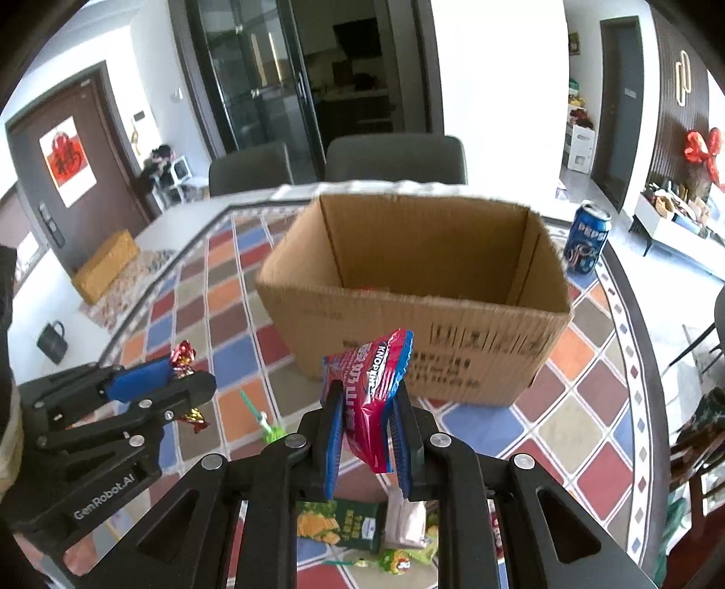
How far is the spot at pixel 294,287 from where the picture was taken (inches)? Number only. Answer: 7.4
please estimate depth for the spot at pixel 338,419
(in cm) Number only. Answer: 9.2
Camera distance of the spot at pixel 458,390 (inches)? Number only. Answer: 9.4
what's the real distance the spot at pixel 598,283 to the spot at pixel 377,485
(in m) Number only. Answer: 0.433
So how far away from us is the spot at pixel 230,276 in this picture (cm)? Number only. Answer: 47.2
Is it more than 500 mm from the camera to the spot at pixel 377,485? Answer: No.
